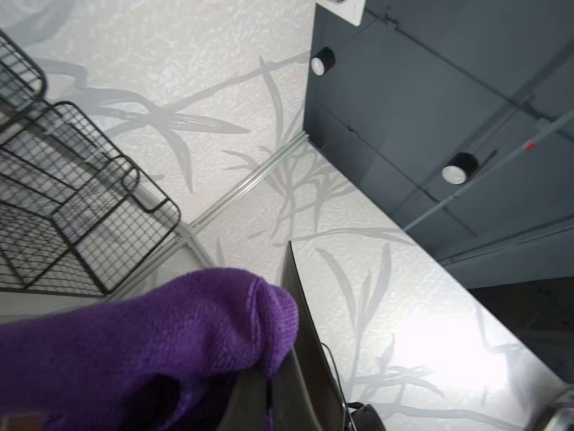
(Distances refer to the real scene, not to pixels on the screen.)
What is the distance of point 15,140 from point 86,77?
0.123 m

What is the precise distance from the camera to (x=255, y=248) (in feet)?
2.711

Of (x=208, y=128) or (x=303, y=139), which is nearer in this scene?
(x=208, y=128)

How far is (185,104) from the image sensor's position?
484 millimetres

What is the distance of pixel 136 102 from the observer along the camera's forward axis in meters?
0.410

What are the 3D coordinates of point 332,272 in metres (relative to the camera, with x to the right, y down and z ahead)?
(0.146, 0.175, 0.804)

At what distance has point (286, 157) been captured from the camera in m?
0.938

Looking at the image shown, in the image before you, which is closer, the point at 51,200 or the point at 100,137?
the point at 51,200

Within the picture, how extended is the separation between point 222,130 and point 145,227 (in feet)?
1.092

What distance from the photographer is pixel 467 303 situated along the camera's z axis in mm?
776

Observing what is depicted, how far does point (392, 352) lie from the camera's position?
73.1 centimetres

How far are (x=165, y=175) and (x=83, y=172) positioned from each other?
207mm

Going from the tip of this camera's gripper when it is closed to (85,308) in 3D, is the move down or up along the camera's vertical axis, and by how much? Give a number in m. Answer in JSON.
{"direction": "up", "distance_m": 0.022}

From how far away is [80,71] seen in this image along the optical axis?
12.58 inches

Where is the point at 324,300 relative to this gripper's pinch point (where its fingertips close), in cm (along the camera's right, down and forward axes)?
(12.2, 20.1, 68.1)

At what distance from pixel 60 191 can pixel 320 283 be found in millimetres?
685

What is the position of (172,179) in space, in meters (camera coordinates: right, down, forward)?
(-0.300, -0.089, 0.607)

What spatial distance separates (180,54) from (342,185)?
0.648m

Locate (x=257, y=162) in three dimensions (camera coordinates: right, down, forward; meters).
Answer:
(-0.110, -0.179, 0.856)

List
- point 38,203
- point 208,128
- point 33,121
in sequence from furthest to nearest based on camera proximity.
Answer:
point 208,128, point 38,203, point 33,121

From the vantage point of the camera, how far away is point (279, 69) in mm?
619

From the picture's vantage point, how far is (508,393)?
0.706m

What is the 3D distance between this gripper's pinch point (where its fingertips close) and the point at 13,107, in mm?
394

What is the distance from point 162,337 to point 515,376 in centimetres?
100.5

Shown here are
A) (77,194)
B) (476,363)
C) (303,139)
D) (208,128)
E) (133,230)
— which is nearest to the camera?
(77,194)

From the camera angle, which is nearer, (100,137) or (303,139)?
(100,137)

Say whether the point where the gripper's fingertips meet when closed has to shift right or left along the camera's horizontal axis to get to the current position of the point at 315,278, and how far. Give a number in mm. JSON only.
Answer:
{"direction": "right", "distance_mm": 96}
